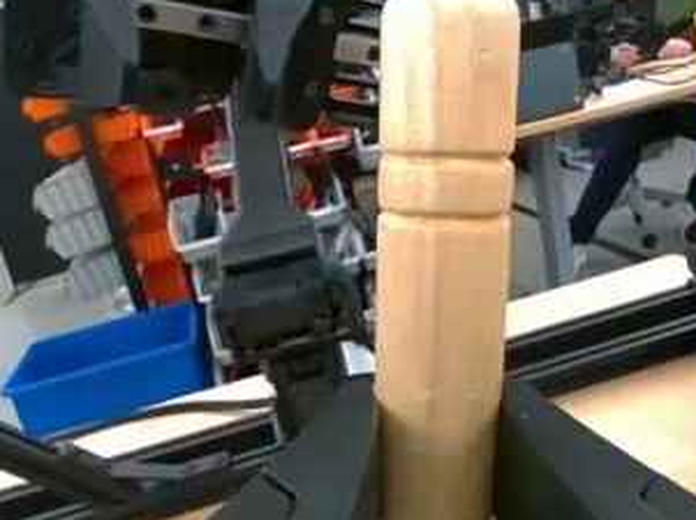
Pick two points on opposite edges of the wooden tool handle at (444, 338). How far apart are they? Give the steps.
Real span ≈ 1.5 cm
Edge pixels: (378, 336), (503, 340)
Apparent span = √((503 - 378)² + (340 - 336)²) = 125 px
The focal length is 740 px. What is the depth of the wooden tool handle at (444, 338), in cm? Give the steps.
Depth = focal length × real span / apparent span = 740 × 1.5 / 125 = 8.9 cm
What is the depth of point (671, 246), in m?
2.96
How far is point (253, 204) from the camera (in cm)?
49.3
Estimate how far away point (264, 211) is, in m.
0.49
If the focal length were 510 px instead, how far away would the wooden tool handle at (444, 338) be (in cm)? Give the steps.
Depth = focal length × real span / apparent span = 510 × 1.5 / 125 = 6.1 cm
